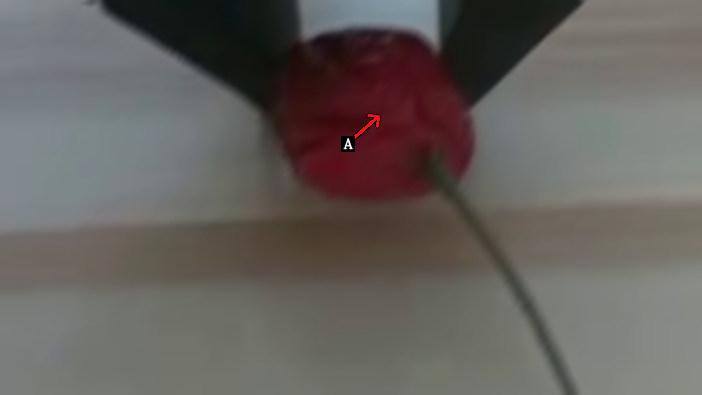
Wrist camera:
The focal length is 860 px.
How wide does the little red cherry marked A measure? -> 2.1 cm or so.
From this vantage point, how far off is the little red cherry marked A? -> Around 8.6 cm.
